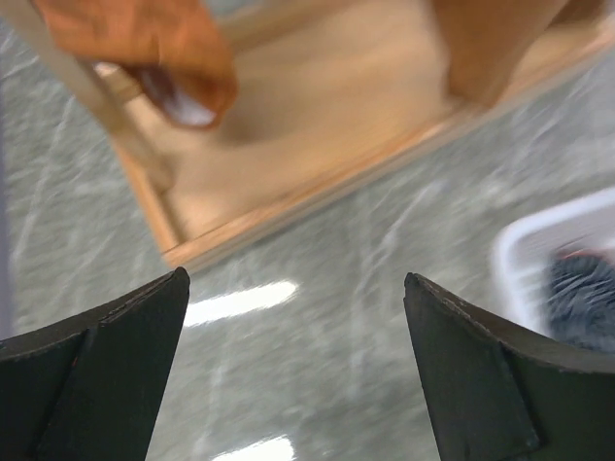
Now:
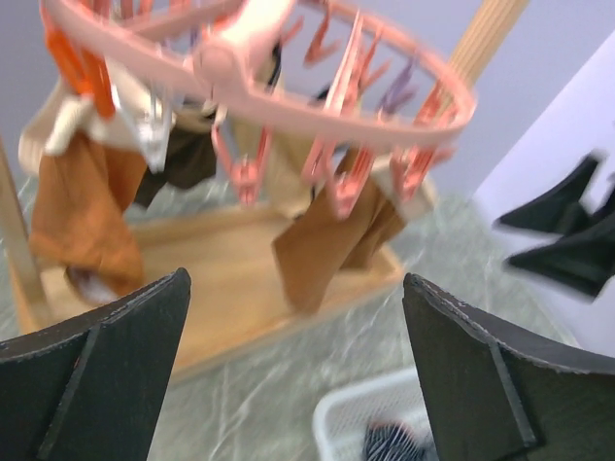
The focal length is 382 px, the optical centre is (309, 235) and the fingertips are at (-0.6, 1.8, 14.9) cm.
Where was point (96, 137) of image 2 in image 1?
out of view
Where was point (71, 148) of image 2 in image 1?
out of view
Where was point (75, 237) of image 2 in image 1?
[103, 8]
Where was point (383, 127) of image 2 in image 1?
out of view
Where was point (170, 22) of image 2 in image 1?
out of view
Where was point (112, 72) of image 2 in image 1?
out of view
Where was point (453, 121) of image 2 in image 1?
out of view
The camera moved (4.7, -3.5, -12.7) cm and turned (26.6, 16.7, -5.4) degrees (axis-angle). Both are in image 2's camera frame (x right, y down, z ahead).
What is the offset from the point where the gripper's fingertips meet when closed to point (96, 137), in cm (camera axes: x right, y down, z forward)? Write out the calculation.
Match in image 1: out of view, so can't triangulate
Estimated depth ≈ 26.4 cm
Right of the camera ≈ -14.9 cm
Down from the camera ≈ -6.9 cm
Offset = (right, down, depth) - fingertips = (-14.9, -6.9, 26.4) - (-0.6, 1.8, 14.9) = (-14.3, -8.7, 11.5) cm
Would closing now pinch that exact spot? no
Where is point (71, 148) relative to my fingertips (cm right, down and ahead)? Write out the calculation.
Match in image 1: out of view, so can't triangulate
Estimated depth ≈ 25.6 cm
Right of the camera ≈ -16.2 cm
Down from the camera ≈ -6.0 cm
Offset = (right, down, depth) - fingertips = (-16.2, -6.0, 25.6) - (-0.6, 1.8, 14.9) = (-15.6, -7.8, 10.7) cm
Would closing now pinch that exact spot? no
